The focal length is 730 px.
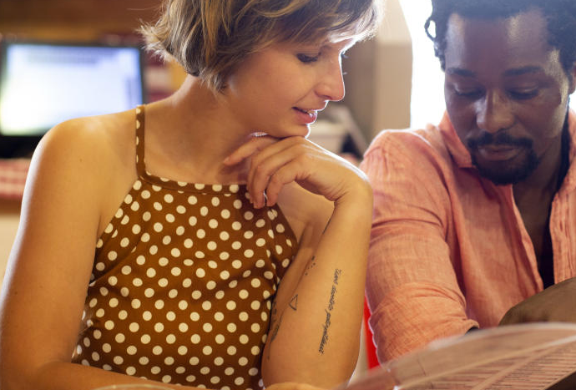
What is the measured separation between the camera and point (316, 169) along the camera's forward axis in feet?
3.44

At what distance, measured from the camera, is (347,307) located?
0.97 m

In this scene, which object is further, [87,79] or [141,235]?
[87,79]

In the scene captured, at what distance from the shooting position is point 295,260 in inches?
43.3

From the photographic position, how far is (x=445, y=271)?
43.8 inches

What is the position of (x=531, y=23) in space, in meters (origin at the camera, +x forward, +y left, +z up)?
(1.14, -0.38, 0.27)

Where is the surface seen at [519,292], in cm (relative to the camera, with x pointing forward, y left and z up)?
(122, -39, -17)

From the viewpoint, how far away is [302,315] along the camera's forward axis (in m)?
0.97

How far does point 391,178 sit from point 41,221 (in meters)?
0.57

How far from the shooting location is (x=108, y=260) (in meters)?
1.02

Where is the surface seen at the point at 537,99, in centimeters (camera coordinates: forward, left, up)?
(114, -39, 15)

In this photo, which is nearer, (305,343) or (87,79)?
(305,343)

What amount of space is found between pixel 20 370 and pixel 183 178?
36 cm

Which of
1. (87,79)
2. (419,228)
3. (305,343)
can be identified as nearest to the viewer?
(305,343)

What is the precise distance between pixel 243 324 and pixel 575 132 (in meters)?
0.69

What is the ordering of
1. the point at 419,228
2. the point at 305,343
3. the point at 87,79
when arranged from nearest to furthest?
the point at 305,343 < the point at 419,228 < the point at 87,79

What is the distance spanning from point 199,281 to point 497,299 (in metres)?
0.51

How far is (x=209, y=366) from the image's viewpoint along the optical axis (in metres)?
1.04

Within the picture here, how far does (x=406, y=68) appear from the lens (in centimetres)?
248

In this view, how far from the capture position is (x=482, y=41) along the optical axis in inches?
44.4

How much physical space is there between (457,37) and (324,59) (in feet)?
0.87

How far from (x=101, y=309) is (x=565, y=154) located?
83 cm
